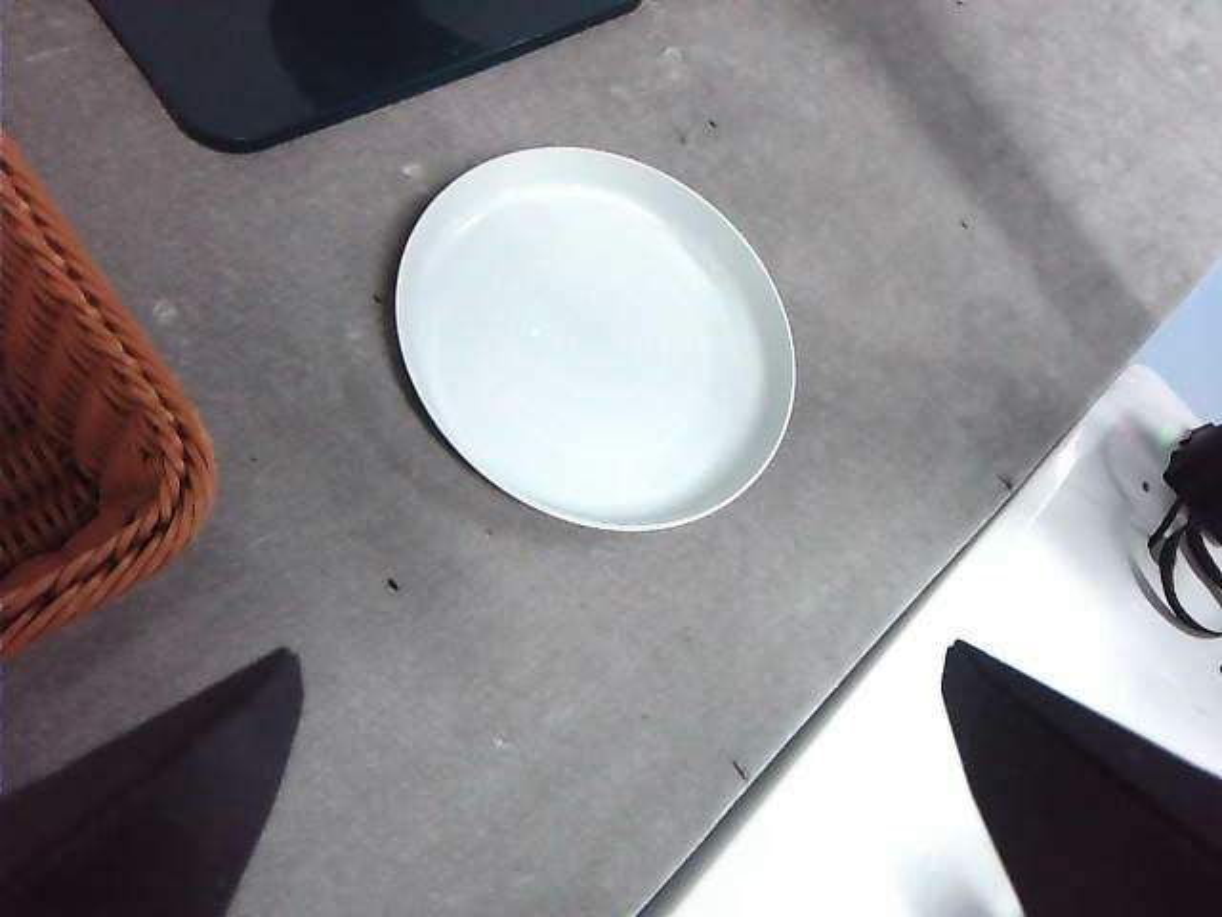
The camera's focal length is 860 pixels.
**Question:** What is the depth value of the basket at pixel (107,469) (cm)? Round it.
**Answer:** about 29 cm

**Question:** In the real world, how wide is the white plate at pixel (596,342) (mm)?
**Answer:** about 188 mm

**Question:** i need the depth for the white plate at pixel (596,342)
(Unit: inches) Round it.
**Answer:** about 16 in

